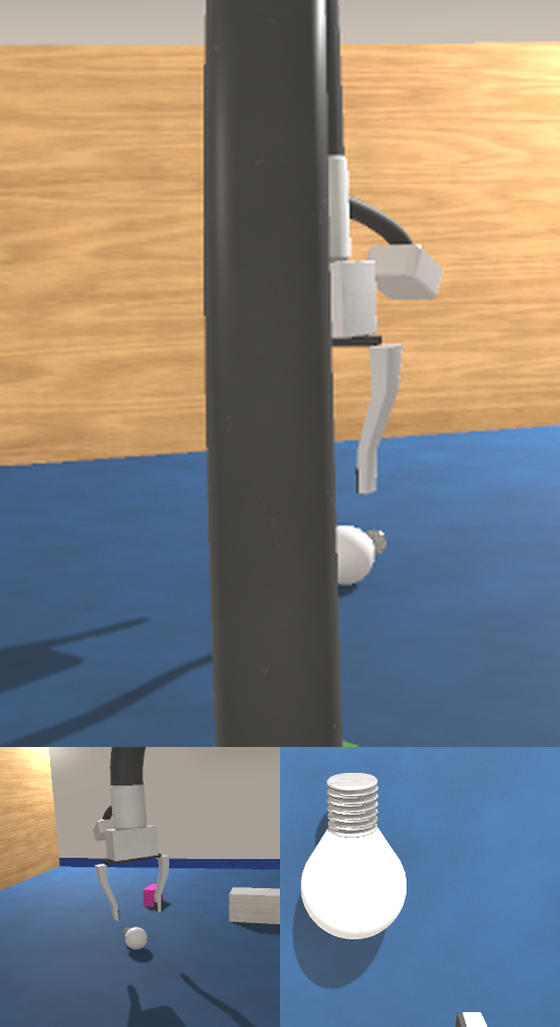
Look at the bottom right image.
Input: If you measured straight from the surface at [296, 968] to the bulb seen at [353, 865] with a ruler, what would you get? Reply in plain English.
Output: I'd say 0.076 metres.
Input: Looking at this photo, what's the depth of the surface at [313, 968]? Reply in plain English.
Output: About 0.221 metres.
Input: What's the distance to the bulb seen at [353, 865] from the camera position? Reply in plain English.
Output: That's 0.166 metres.
Input: Give the depth of the surface at [444, 1010] relative to the camera. Reply in plain English.
Output: Around 0.243 metres.
